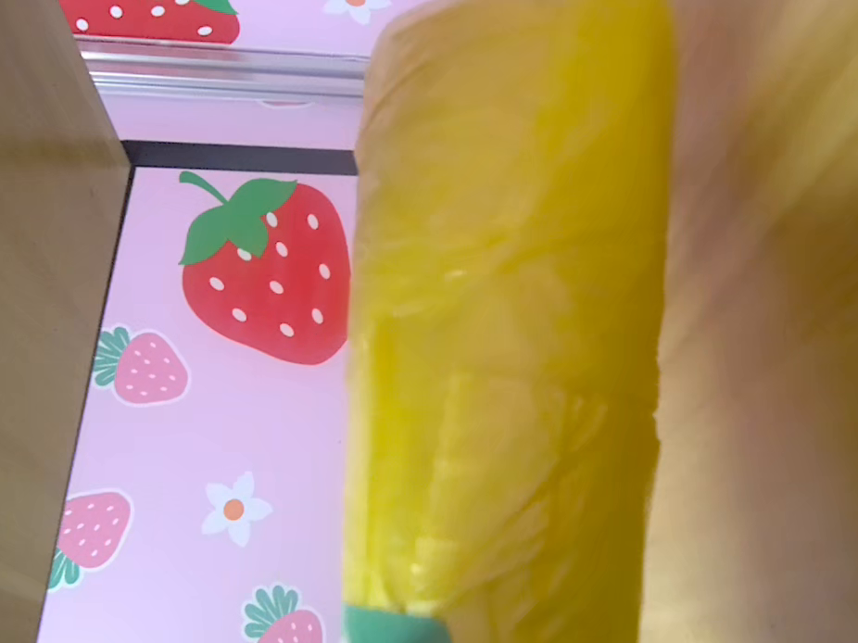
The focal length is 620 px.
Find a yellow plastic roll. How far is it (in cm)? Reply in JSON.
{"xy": [517, 126], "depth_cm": 7.6}
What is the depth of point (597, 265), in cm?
7.5
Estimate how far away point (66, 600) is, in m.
0.563
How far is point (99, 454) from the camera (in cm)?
58.6
